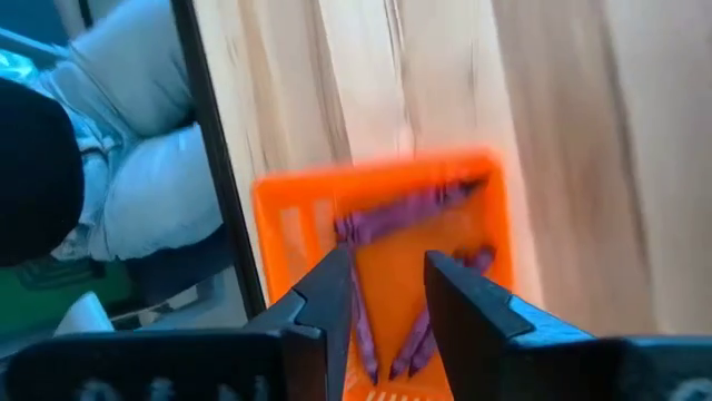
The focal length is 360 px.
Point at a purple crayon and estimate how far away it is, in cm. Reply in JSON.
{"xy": [369, 224], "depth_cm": 19.6}
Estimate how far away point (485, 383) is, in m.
0.067
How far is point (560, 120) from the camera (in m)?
0.161
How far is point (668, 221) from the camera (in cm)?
14.9
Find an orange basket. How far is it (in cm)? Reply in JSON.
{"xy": [303, 199], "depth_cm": 18.0}
